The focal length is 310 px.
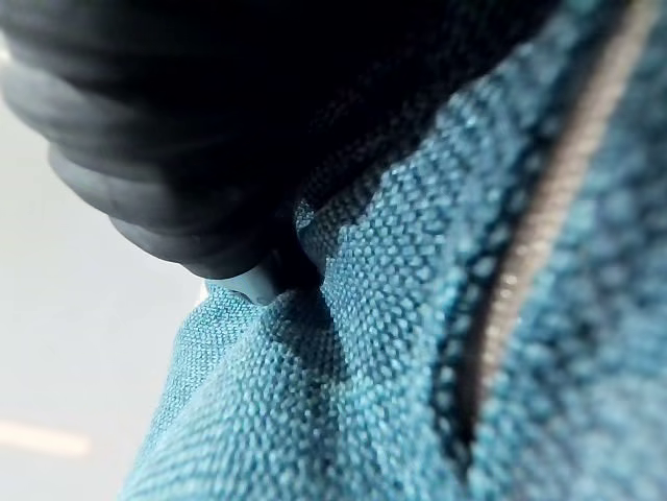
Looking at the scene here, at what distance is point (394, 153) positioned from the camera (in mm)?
62

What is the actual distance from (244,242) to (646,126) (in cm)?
6.9

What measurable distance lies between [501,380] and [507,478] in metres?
0.015

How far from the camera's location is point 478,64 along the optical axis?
1.96 inches

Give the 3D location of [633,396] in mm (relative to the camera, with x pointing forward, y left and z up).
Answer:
(39, -39, -17)

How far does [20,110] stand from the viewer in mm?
45

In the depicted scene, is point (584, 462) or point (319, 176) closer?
point (584, 462)

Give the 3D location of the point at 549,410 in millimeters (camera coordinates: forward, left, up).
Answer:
(45, -33, -22)

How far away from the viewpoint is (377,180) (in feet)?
0.205

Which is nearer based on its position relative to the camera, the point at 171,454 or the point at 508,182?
the point at 508,182

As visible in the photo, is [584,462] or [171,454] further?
[171,454]

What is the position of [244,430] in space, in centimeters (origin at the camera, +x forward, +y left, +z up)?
(6.4, 1.7, -3.4)

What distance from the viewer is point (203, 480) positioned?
0.203 feet

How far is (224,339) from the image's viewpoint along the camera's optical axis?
10.7cm

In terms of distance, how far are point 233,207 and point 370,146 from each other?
0.101 feet

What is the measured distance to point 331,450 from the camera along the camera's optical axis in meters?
0.060

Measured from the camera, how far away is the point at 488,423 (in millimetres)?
52

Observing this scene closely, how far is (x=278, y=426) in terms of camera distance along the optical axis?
6.3 cm

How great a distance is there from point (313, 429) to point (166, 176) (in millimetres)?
55

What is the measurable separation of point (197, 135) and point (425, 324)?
0.167ft
